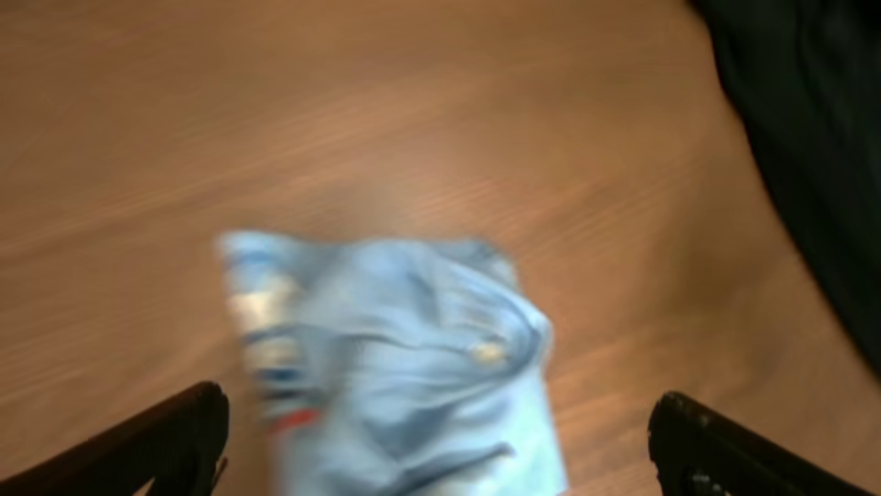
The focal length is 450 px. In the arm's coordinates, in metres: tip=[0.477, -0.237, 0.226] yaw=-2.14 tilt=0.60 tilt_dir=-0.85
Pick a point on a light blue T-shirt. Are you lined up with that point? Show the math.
Light blue T-shirt: pixel (395, 335)
Going straight down, the gripper lands at: (385, 338)
Gap right in the image: about 0.006 m
Gap up in the image: about 0.002 m
Image right, in the arm's axes = (cos(yaw), sin(yaw)) = (cos(-2.14), sin(-2.14)) = (-0.539, -0.842)
Image up, in the arm's axes = (-sin(yaw), cos(yaw)) = (0.842, -0.539)
Move = gap right * image right + gap up * image up = 0.006 * (-0.539, -0.842) + 0.002 * (0.842, -0.539) = (-0.002, -0.006) m
Target = tip + move = (0.477, -0.237) + (-0.002, -0.006) = (0.475, -0.243) m
Length of the move = sqrt((-0.002)^2 + (-0.006)^2) = 0.006 m
Lined up (within 0.02 m)? 0.006 < 0.02, so yes
